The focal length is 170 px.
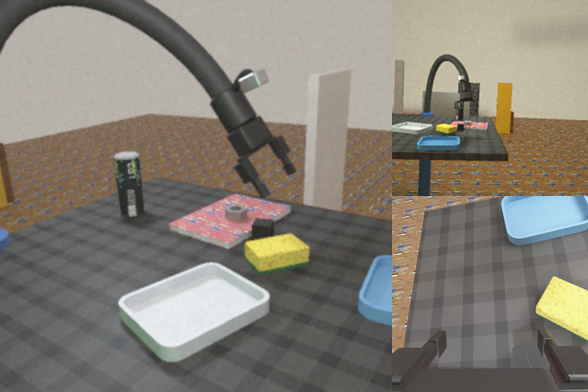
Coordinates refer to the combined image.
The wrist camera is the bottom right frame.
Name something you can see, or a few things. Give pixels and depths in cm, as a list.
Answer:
- tray [545, 217]: 33.1 cm
- sponge [574, 309]: 22.4 cm

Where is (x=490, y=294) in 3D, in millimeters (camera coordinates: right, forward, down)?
(1, 298, 2)

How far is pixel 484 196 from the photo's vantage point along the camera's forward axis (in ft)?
4.420

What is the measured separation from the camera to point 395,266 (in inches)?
50.00

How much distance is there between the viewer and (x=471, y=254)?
13.37 inches

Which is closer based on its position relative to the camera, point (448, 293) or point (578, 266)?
point (578, 266)

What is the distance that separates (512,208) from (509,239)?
83 millimetres

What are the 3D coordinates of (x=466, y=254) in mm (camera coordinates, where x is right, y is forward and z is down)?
(-46, 343, -77)

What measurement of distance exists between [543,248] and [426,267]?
0.229 m

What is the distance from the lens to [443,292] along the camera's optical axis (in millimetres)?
321

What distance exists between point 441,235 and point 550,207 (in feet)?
0.759

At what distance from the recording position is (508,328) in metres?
0.269

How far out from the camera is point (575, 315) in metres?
0.221

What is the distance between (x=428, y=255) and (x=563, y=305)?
0.279m

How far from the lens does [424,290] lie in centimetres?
33.3

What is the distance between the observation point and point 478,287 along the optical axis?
30.8 centimetres
